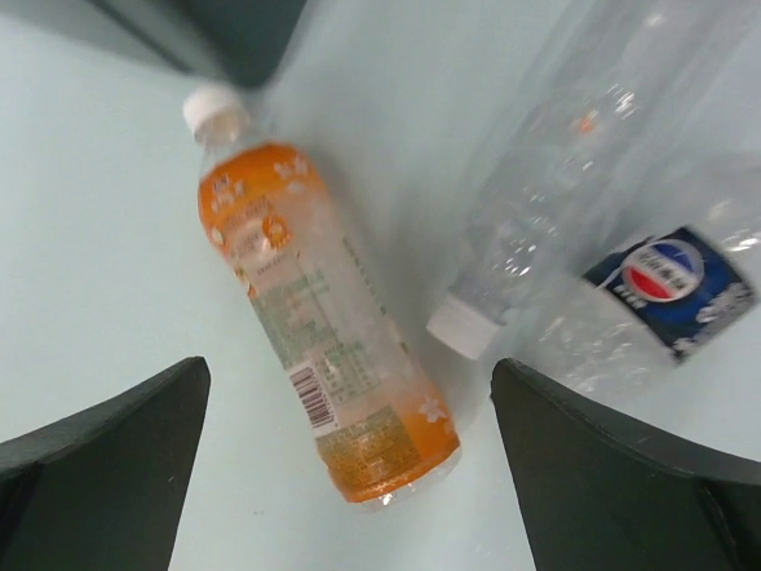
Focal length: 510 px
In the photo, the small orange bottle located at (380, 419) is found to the right of the gripper.
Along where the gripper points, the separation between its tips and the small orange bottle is 0.017 m.
